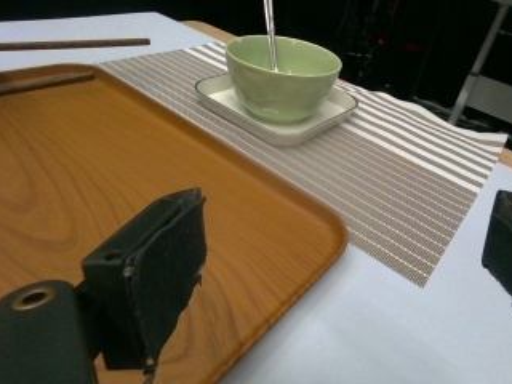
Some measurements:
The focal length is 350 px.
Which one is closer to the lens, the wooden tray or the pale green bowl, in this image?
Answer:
The wooden tray.
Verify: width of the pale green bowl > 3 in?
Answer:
Yes.
